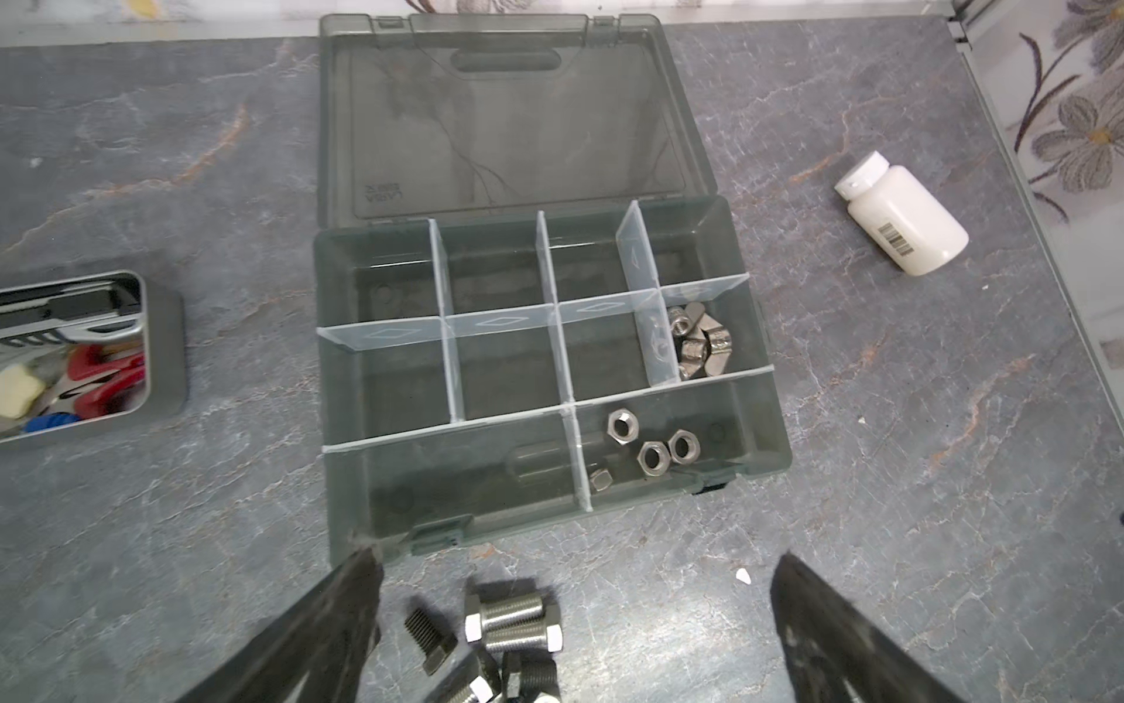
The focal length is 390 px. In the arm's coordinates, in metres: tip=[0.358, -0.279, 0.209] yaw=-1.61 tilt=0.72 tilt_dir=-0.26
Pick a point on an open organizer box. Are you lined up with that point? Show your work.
Open organizer box: at (425, 487)
Going straight down, the gripper lands at: (521, 487)
Gap right in the image ≈ -0.066 m
Gap up in the image ≈ 0.001 m
Image right, in the arm's axes = (cos(yaw), sin(yaw)) = (cos(-1.61), sin(-1.61)) = (-0.039, -0.999)
Image up, in the arm's axes = (-sin(yaw), cos(yaw)) = (0.999, -0.039)
Move = gap right × image right + gap up × image up = -0.066 × (-0.039, -0.999) + 0.001 × (0.999, -0.039) = (0.004, 0.066) m
New position = tip + move = (0.358, -0.279) + (0.004, 0.066) = (0.362, -0.213) m
Length of the move = √(0.004² + 0.066²) = 0.066 m
Lined up (within 0.02 m)? 0.066 ≥ 0.02, so no
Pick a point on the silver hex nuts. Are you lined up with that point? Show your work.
Silver hex nuts: at (651, 450)
Going straight down, the gripper lands at: (521, 487)
Gap right in the image ≈ 0.097 m
Gap up in the image ≈ 0.025 m
Image right, in the arm's axes = (cos(yaw), sin(yaw)) = (cos(-1.61), sin(-1.61)) = (-0.039, -0.999)
Image up, in the arm's axes = (-sin(yaw), cos(yaw)) = (0.999, -0.039)
Move = gap right × image right + gap up × image up = 0.097 × (-0.039, -0.999) + 0.025 × (0.999, -0.039) = (0.021, -0.098) m
New position = tip + move = (0.358, -0.279) + (0.021, -0.098) = (0.379, -0.377) m
Length of the move = √(0.021² + (-0.098)²) = 0.100 m
Lined up (within 0.02 m)? 0.100 ≥ 0.02, so no
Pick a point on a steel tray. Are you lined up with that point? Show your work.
Steel tray: at (164, 366)
Going straight down, the gripper lands at: (521, 487)
Gap right in the image ≈ -0.229 m
Gap up in the image ≈ 0.074 m
Image right, in the arm's axes = (cos(yaw), sin(yaw)) = (cos(-1.61), sin(-1.61)) = (-0.039, -0.999)
Image up, in the arm's axes = (-sin(yaw), cos(yaw)) = (0.999, -0.039)
Move = gap right × image right + gap up × image up = -0.229 × (-0.039, -0.999) + 0.074 × (0.999, -0.039) = (0.083, 0.226) m
New position = tip + move = (0.358, -0.279) + (0.083, 0.226) = (0.441, -0.053) m
Length of the move = √(0.083² + 0.226²) = 0.241 m
Lined up (within 0.02 m)? 0.241 ≥ 0.02, so no
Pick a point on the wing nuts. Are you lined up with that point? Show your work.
Wing nuts: at (696, 344)
Going straight down, the gripper lands at: (521, 487)
Gap right in the image ≈ 0.131 m
Gap up in the image ≈ 0.099 m
Image right, in the arm's axes = (cos(yaw), sin(yaw)) = (cos(-1.61), sin(-1.61)) = (-0.039, -0.999)
Image up, in the arm's axes = (-sin(yaw), cos(yaw)) = (0.999, -0.039)
Move = gap right × image right + gap up × image up = 0.131 × (-0.039, -0.999) + 0.099 × (0.999, -0.039) = (0.094, -0.135) m
New position = tip + move = (0.358, -0.279) + (0.094, -0.135) = (0.452, -0.414) m
Length of the move = √(0.094² + (-0.135)²) = 0.165 m
Lined up (within 0.02 m)? 0.165 ≥ 0.02, so no
